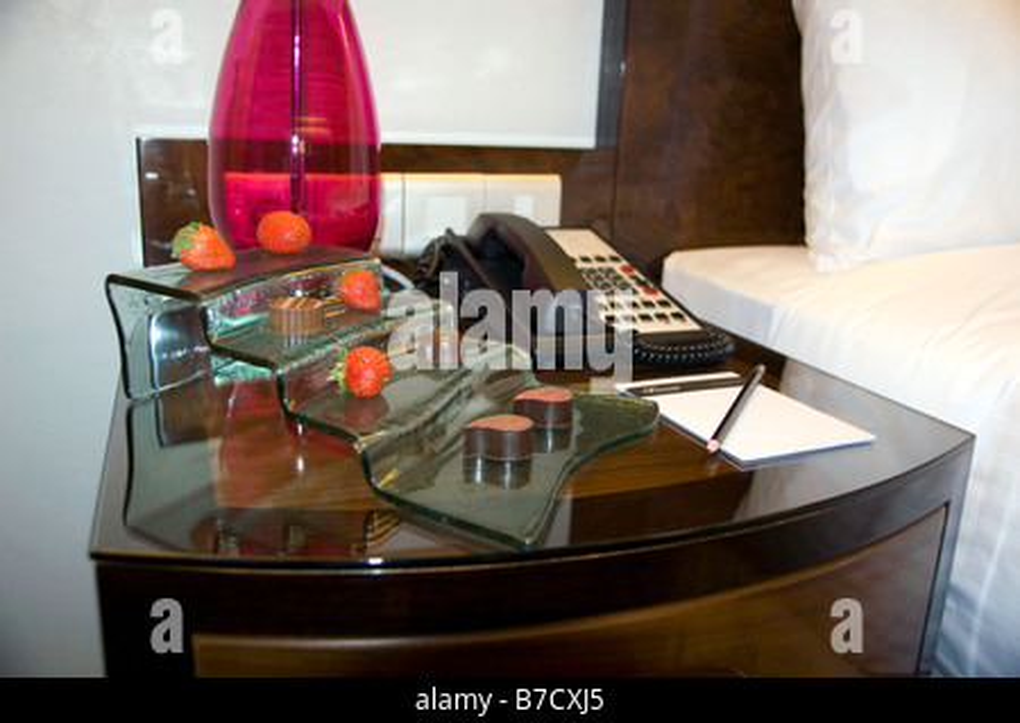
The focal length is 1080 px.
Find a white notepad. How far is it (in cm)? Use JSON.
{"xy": [755, 420], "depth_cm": 62.9}
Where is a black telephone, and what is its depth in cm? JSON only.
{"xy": [570, 291], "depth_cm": 75.2}
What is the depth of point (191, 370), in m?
0.673
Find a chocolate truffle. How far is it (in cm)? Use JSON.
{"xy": [499, 438], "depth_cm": 55.1}
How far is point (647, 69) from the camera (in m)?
0.996
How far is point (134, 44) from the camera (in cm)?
85.5
